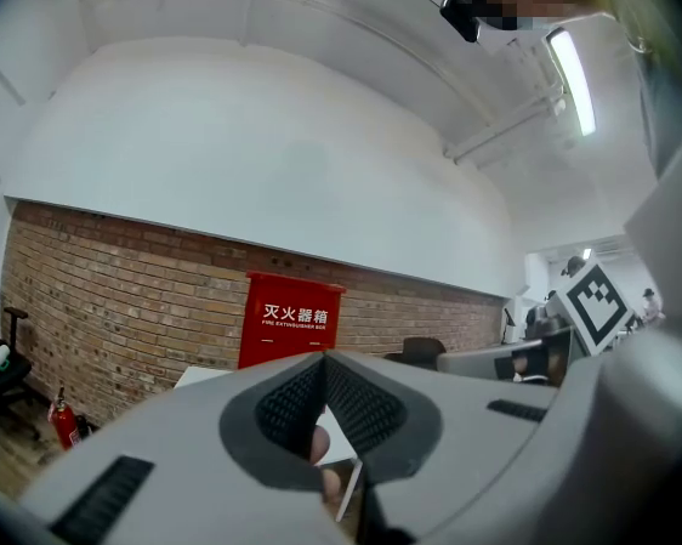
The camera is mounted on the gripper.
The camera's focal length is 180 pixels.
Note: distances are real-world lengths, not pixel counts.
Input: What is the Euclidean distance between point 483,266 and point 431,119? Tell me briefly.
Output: Approximately 5.8 ft.
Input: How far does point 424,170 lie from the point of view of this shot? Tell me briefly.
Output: Around 4.7 ft.
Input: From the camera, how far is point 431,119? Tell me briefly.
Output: Close to 5.1 ft.
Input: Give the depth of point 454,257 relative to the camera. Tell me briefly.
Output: 5.0 ft or so.
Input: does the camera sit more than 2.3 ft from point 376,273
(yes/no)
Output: Yes
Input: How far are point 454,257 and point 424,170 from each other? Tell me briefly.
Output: 2.7 ft or so.
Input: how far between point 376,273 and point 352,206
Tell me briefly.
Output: About 1.6 ft, straight-line.
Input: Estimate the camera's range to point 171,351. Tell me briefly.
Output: Depth: 2.2 ft.
